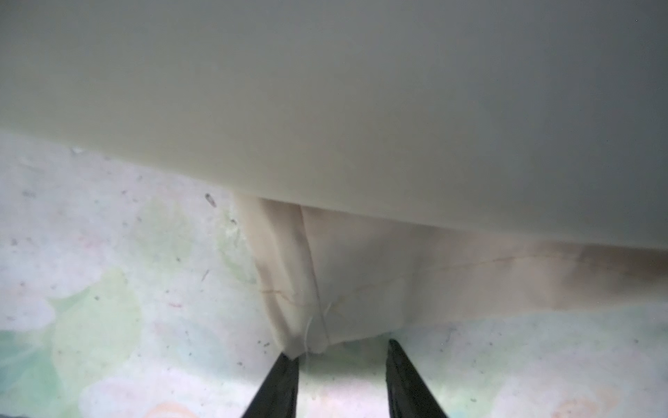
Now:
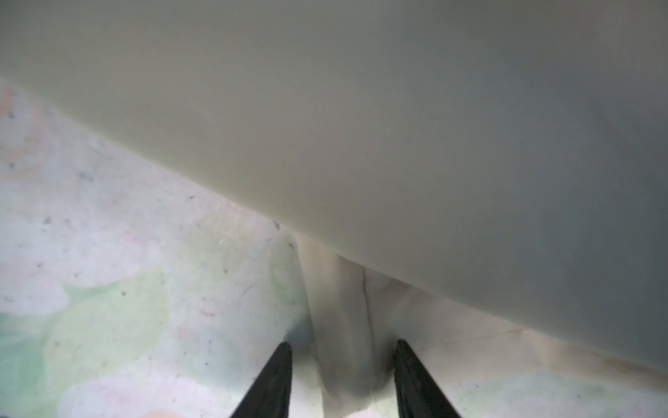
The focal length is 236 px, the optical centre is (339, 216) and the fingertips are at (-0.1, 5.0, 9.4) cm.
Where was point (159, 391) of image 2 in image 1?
[157, 384]
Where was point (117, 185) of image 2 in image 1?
[57, 195]
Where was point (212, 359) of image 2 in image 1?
[194, 349]
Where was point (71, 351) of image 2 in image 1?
[73, 357]
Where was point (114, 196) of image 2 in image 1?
[58, 207]
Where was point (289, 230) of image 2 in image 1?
[227, 204]
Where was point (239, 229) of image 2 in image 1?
[178, 214]
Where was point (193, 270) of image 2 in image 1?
[149, 264]
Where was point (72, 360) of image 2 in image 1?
[76, 365]
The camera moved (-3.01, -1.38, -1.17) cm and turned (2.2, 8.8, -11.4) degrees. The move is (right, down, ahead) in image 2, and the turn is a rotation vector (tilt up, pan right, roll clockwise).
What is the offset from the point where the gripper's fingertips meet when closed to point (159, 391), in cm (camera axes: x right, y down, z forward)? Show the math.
In image 1: (157, 384)
Lens distortion: small
Corrected for the turn = (157, 384) rotated by (-2.2, -8.8, 11.4) degrees = (45, 376)
Disparity in x = 45 - 159 = -114 px
Pixels from centre = 45 - 339 = -294 px
Depth = (focal length * move right - pixels from centre * move ahead) / disparity = (236 * (-3.01) - (-294) * (-1.17)) / (-114) = (-710.36 - 343.98) / (-114) = -1054.34 / (-114) = 9.2 cm
Right of the camera ≈ -7.1 cm
Down from the camera ≈ 6.4 cm
Offset = (right, down, depth) - fingertips = (-7.1, 6.4, 9.2) - (-0.1, 5.0, 9.4) = (-7.0, 1.4, -0.2) cm
Between the fingers? no
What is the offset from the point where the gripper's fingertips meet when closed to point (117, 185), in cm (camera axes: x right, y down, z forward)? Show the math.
In image 1: (57, 195)
Lens distortion: small
Corrected for the turn = (57, 195) rotated by (-2.2, -8.8, 11.4) degrees = (-36, 128)
Disparity in x = -36 - 117 = -153 px
Pixels from centre = -36 - 339 = -375 px
Depth = (focal length * move right - pixels from centre * move ahead) / disparity = (236 * (-3.01) - (-375) * (-1.17)) / (-153) = (-710.36 - 438.75) / (-153) = -1149.11 / (-153) = 7.5 cm
Right of the camera = (x - centre x) * depth / focal length = (117 - 339) * 7.5 / 236 = -7.1 cm
Down from the camera = (y - centre y) * depth / focal length = (185 - 216) * 7.5 / 236 = -1.0 cm
Offset = (right, down, depth) - fingertips = (-7.1, -1.0, 7.5) - (-0.1, 5.0, 9.4) = (-7.0, -6.0, -1.9) cm
Between the fingers? no
